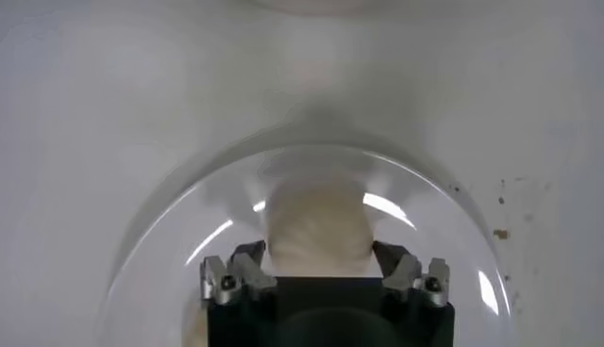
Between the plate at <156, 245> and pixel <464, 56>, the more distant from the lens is pixel <464, 56>.
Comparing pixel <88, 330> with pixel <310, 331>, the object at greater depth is pixel <88, 330>.
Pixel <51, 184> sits 9 inches from the camera.
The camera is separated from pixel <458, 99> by 10 inches.
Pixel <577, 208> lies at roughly 11 inches from the camera.
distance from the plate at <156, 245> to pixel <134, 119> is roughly 4 inches
